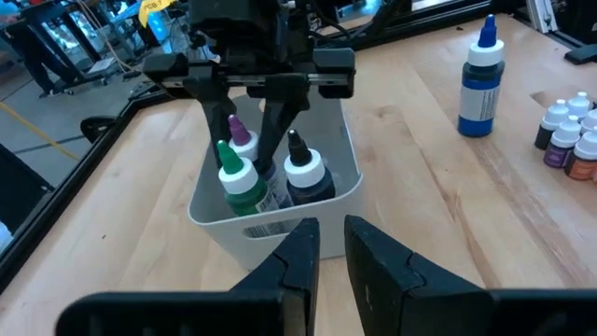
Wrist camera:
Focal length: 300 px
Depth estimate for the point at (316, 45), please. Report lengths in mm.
582
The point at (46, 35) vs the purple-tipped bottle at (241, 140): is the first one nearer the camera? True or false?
False
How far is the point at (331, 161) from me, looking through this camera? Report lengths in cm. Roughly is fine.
35
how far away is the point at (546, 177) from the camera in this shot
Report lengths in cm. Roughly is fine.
26
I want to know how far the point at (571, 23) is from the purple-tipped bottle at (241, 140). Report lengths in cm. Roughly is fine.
63
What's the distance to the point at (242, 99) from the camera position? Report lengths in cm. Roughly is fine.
35
